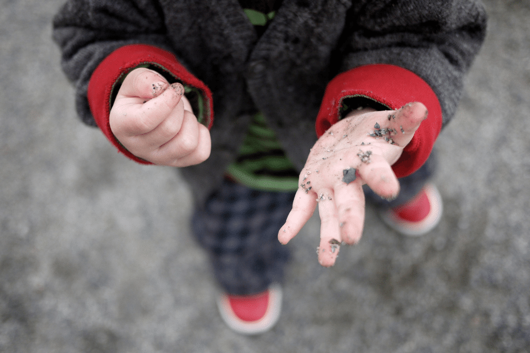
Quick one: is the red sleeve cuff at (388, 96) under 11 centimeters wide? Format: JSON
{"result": true}
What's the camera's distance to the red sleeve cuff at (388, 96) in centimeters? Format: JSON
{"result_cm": 25.3}
